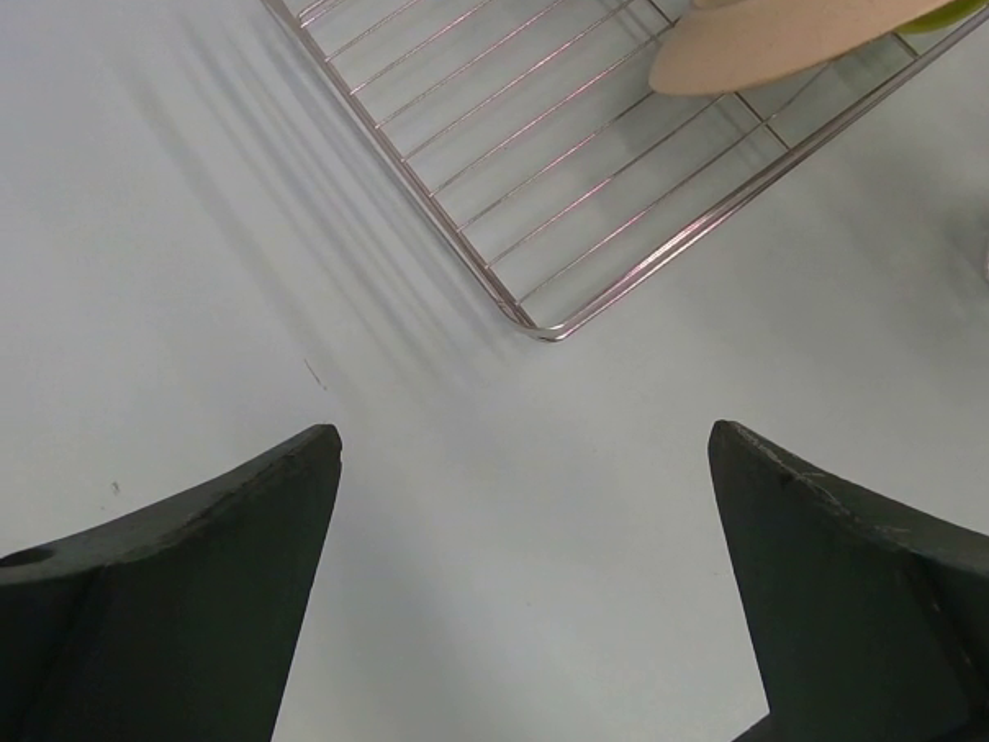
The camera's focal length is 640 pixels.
Q1. would sliding the gripper to the right take it further from the dish rack at x=493, y=77? True or false?
A1. True.

Q2. Which horizontal direction does the dish rack at x=493, y=77 take toward the beige plate at x=765, y=20 in this image, right or left?
A2. Right.

Q3. So to get the beige plate at x=765, y=20 to the dish rack at x=493, y=77, are we moving it closer to the camera or farther from the camera?
A3. Farther.

